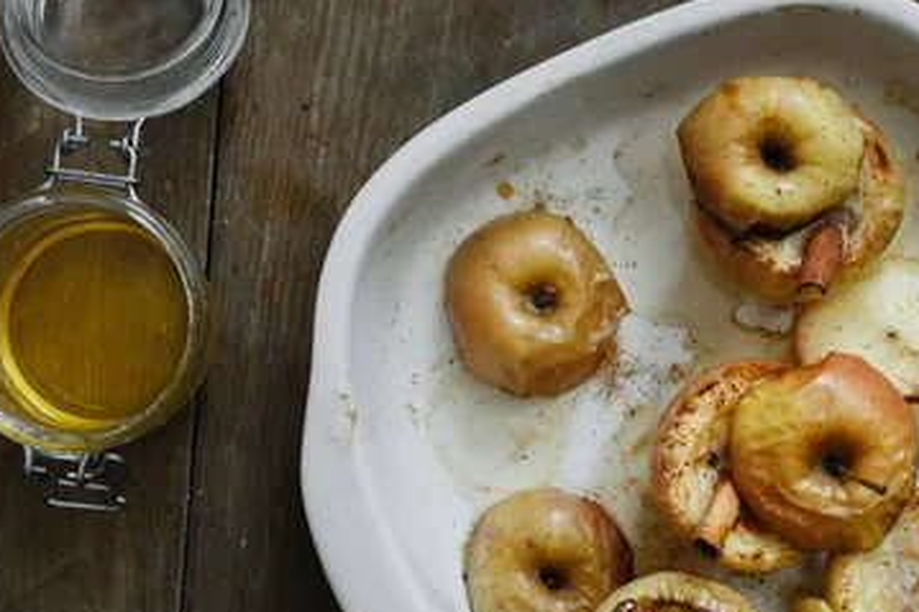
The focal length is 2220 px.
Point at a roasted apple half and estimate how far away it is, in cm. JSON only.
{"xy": [789, 185], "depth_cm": 78.8}
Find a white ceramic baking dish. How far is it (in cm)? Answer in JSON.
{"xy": [595, 439], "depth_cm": 82.7}
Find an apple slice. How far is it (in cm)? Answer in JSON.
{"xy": [892, 326], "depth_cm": 81.6}
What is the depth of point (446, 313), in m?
0.827
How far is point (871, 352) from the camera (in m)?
0.814
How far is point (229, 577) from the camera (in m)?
0.845
